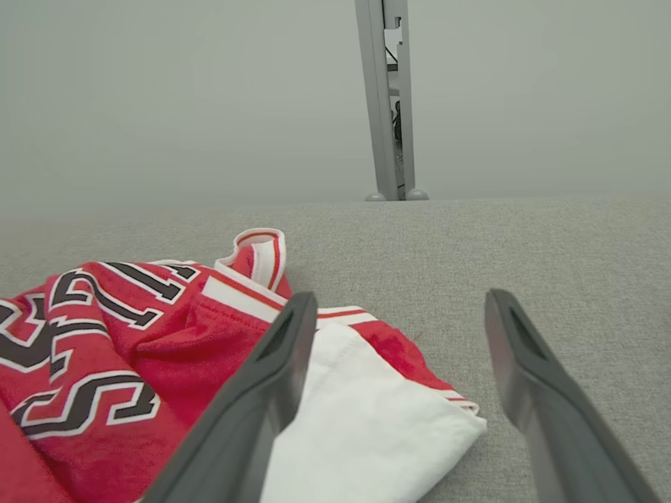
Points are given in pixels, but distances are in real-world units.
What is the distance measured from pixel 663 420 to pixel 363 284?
0.193m

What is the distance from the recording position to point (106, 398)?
17.9 cm

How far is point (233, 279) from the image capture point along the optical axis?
0.218 meters

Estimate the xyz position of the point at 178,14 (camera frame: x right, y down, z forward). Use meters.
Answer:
(-0.224, -0.342, 0.642)

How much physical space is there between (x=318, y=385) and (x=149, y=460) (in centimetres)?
7.3

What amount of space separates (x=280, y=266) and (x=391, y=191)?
500 mm

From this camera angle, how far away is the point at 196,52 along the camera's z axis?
0.666 metres

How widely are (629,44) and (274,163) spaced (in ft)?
1.855

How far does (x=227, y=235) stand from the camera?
0.398m

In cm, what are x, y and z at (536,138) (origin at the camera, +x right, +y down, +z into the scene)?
(31.2, -18.0, 62.5)

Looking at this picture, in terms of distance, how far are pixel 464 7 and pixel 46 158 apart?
0.761 meters

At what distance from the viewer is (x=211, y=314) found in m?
0.200

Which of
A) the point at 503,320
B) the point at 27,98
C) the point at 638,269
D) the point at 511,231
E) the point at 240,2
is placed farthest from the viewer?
the point at 27,98

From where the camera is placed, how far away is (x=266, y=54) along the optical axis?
0.645 m

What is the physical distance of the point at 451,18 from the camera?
22.36 inches

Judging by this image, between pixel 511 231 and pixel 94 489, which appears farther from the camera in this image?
pixel 511 231

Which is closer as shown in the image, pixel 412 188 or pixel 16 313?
pixel 16 313

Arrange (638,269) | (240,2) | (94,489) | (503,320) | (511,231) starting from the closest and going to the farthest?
(503,320) < (94,489) < (638,269) < (511,231) < (240,2)

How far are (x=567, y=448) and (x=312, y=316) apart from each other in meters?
0.061

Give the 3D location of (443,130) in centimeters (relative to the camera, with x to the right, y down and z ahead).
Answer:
(17.1, -19.4, 65.4)

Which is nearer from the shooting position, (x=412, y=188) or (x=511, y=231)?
(x=511, y=231)

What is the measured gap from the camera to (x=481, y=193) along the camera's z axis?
27.43 inches

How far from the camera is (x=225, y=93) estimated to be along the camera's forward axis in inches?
27.17
